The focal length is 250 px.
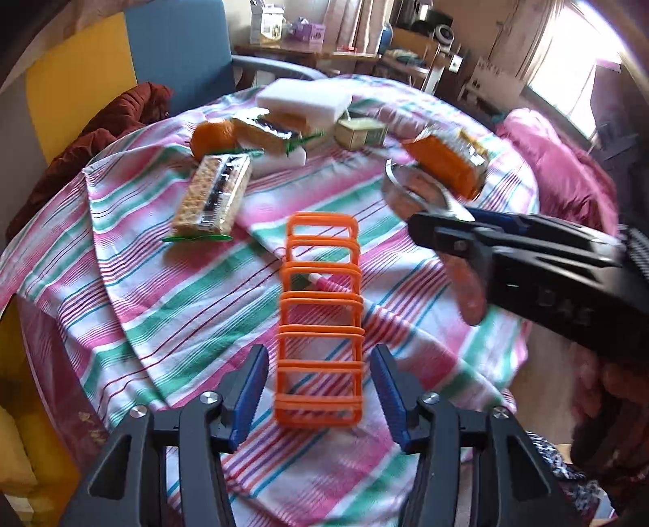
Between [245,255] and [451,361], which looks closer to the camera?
[451,361]

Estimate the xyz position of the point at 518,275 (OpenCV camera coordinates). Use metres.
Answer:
(0.052, -0.002, 0.050)

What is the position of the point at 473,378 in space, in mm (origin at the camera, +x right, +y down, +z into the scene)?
(105, 65, 137)

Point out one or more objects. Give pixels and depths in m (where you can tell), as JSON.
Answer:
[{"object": "clamp", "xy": [410, 190]}, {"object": "cracker packet", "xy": [211, 194], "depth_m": 0.172}, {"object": "striped cloth", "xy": [134, 283], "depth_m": 0.151}, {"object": "orange snack bag", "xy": [446, 161], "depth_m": 0.238}, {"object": "white foam block", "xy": [304, 99], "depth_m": 0.205}, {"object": "orange plastic rack", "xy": [320, 324]}]

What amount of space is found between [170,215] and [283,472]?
0.214 m

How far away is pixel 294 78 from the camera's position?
1.758ft

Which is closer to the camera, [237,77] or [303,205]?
[303,205]

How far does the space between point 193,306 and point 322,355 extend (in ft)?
0.296

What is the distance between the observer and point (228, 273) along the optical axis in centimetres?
16.7

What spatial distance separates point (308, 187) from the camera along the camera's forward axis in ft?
0.747

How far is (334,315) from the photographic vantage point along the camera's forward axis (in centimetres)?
15.9

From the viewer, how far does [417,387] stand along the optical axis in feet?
0.270

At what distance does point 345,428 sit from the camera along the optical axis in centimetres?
12.6

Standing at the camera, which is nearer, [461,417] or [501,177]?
[461,417]

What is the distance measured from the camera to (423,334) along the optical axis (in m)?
0.145

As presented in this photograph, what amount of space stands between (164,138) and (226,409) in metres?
0.304

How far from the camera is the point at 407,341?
0.476 ft

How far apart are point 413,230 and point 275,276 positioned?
0.316 feet
